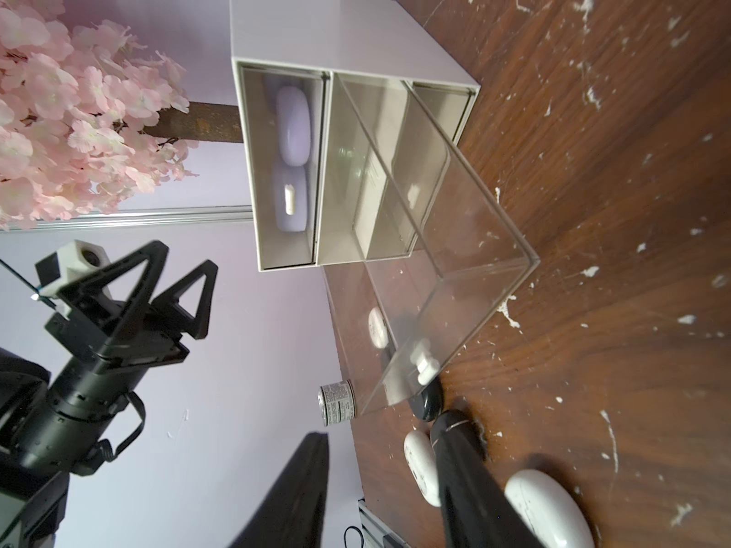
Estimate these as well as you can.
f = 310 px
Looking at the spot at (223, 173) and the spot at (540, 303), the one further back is the spot at (223, 173).
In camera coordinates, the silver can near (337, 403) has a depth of 59.3cm.
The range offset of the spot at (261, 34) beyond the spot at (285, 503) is 12.3cm.
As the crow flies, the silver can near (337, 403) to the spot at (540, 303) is 49.7cm.
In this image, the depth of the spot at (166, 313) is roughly 32.2cm.
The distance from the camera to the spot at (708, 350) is 10.6cm.
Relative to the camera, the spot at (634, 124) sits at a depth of 12.1cm.
